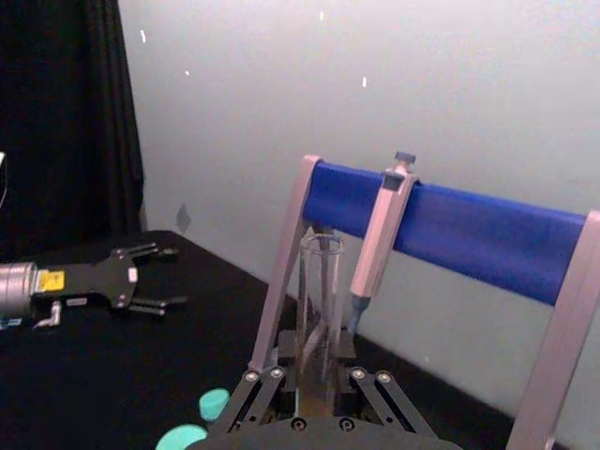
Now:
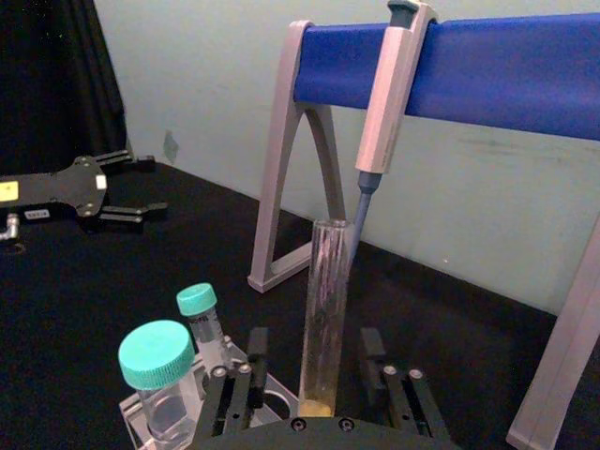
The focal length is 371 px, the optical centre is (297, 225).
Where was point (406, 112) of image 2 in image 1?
[393, 248]
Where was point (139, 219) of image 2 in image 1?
[162, 312]
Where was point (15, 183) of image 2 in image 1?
[62, 273]
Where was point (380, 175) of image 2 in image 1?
[369, 298]
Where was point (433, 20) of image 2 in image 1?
[416, 181]
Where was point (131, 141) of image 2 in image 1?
[147, 209]
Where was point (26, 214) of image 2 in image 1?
[68, 301]
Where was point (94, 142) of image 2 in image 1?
[112, 210]
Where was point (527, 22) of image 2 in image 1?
[483, 201]
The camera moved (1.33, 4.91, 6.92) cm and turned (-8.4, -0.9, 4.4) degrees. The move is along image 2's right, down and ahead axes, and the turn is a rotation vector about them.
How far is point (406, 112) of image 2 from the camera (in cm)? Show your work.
In image 1: (393, 248)
Lens distortion: small
Without the rotation = (393, 248) rotated by (8.4, 0.9, -4.4) degrees = (399, 186)
Parallax in y = 186 - 112 = 74 px
Pixels from centre = 186 - 225 = -39 px
Depth = (focal length * move down - pixels from centre * move ahead) / parallax = (371 * 4.91 - (-39) * 6.92) / 74 = (1821.61 - (-269.88)) / 74 = 2091.49 / 74 = 28.3 cm
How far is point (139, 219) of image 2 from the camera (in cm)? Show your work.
In image 1: (162, 312)
Lens distortion: small
Without the rotation = (162, 312) rotated by (8.4, 0.9, -4.4) degrees = (177, 265)
Parallax in y = 265 - 219 = 46 px
Pixels from centre = 265 - 225 = 40 px
Depth = (focal length * move down - pixels from centre * move ahead) / parallax = (371 * 4.91 - 40 * 6.92) / 46 = (1821.61 - 276.8) / 46 = 1544.81 / 46 = 33.6 cm
